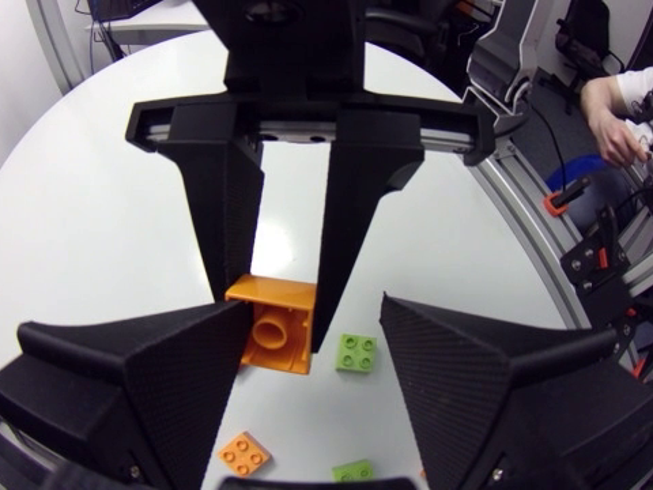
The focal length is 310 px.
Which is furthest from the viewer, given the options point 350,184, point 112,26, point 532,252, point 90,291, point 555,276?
point 112,26

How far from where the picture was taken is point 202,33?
1.923 feet

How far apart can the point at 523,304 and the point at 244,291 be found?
325 mm

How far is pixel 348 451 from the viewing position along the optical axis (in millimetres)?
228

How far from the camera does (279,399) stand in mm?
248

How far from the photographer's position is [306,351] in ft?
0.36

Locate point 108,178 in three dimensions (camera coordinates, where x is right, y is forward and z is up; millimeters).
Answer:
(-310, 352, 88)

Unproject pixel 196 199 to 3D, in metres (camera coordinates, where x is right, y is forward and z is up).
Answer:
(-0.047, 0.103, 0.016)

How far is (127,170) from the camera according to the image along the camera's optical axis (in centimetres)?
36.0

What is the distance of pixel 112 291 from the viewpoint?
27.9 cm

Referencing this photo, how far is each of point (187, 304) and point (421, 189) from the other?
0.987 ft

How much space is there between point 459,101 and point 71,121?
2.464 ft

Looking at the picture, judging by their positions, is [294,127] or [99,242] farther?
[99,242]

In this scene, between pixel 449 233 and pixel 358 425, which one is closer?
pixel 358 425

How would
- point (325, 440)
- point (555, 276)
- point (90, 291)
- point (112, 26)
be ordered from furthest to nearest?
1. point (112, 26)
2. point (555, 276)
3. point (90, 291)
4. point (325, 440)

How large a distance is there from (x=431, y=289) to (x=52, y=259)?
468 mm

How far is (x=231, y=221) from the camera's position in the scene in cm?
11.0

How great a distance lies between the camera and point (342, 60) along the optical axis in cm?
9.2

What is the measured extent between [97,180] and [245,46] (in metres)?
0.40

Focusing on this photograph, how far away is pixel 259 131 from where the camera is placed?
0.12m

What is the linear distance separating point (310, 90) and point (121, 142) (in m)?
0.44

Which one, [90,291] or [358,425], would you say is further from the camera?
[90,291]

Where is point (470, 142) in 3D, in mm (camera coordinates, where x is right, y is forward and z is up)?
(59, 112, 41)
